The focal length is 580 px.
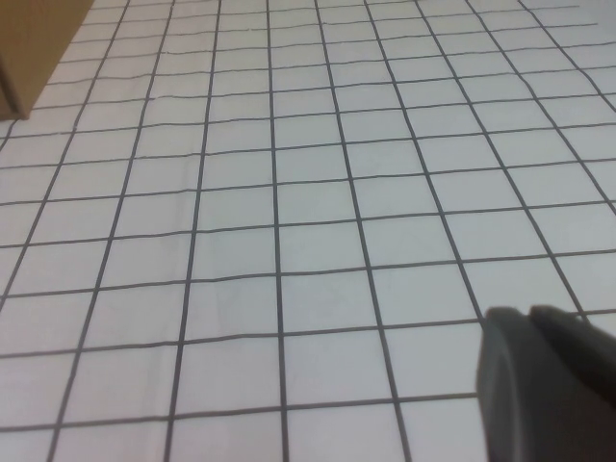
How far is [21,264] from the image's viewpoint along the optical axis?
32.4 centimetres

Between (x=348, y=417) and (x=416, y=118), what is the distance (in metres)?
0.237

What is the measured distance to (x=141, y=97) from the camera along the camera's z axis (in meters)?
0.451

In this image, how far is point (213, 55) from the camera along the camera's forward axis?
49.9 cm

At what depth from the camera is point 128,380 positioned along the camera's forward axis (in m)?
0.263

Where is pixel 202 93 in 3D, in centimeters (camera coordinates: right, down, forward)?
(-7.6, -11.1, 45.1)

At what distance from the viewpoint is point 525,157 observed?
36.9 centimetres

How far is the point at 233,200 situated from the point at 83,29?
0.312 meters

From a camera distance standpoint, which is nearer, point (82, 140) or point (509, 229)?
point (509, 229)

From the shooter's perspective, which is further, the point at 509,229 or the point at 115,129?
the point at 115,129

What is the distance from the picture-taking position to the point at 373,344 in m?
0.270

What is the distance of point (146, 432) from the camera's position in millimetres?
244

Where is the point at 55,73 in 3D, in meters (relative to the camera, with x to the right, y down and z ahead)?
(-0.203, -0.136, 0.487)

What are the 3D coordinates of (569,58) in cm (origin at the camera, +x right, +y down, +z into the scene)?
(21.1, -14.1, 46.1)

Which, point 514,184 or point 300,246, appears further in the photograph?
point 514,184

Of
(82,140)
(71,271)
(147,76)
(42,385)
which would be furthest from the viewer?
(147,76)

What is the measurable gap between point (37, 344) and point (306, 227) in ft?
0.493

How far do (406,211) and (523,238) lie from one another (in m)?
0.064

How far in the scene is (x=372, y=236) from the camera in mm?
324

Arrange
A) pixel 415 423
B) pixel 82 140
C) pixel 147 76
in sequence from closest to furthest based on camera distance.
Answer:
pixel 415 423
pixel 82 140
pixel 147 76

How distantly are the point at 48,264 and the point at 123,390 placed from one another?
10.2 cm

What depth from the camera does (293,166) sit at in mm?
376

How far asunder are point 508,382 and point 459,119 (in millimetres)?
358
